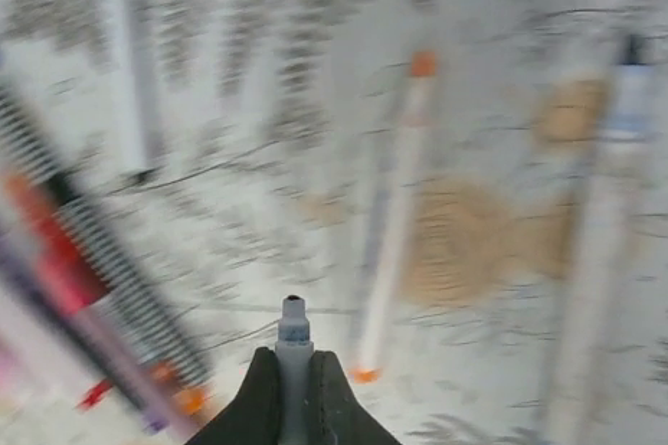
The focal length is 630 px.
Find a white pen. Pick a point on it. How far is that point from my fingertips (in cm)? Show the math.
Where the fingertips would meet: pixel (298, 366), depth ~ 14.9 cm
White pen: pixel (612, 185), depth ~ 17.7 cm
Ahead = object depth - fingertip depth = 17.7 - 14.9 = 2.8 cm
Right of the fingertips ~ 9.0 cm
Down from the fingertips ~ -4.8 cm
Total distance = sqrt(ahead**2 + right**2 + down**2) = sqrt(2.8**2 + 9.0**2 + (-4.8)**2) = 10.6 cm
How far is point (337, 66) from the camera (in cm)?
18.9
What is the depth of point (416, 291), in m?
0.215
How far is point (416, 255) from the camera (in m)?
0.209
